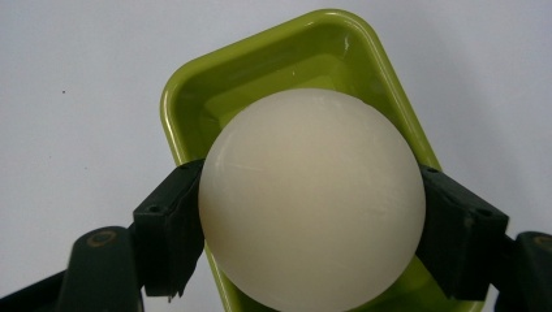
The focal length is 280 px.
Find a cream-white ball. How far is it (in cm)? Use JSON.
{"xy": [313, 198], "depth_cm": 7.2}
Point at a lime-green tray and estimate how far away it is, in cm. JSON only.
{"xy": [320, 51], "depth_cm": 12.6}
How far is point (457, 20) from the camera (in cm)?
14.4
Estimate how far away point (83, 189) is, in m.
0.149
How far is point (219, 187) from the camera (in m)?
0.076
